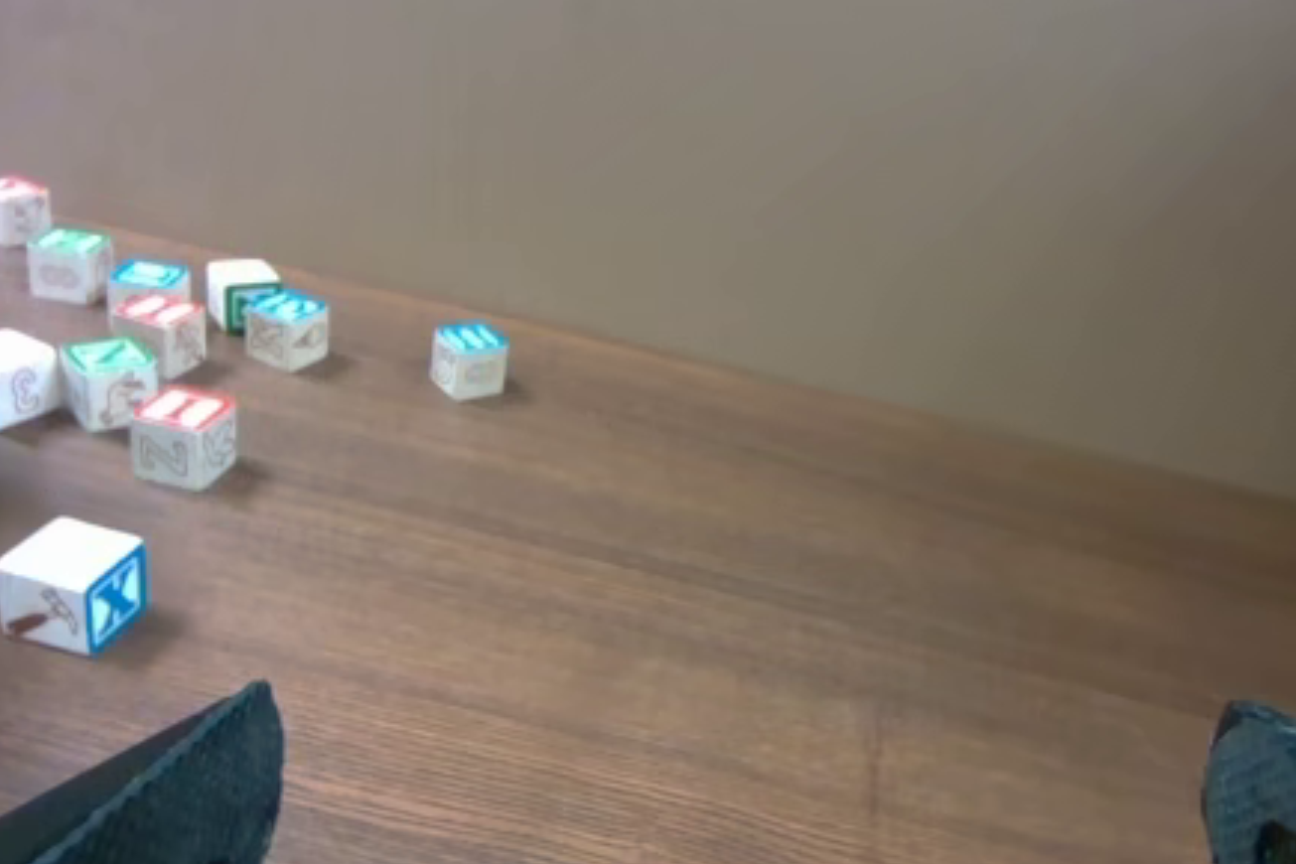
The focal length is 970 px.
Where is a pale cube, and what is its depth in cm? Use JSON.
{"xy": [70, 576], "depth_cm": 30.3}
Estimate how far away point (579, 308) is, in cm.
63.8
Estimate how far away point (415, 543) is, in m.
0.403
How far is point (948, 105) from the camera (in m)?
0.570
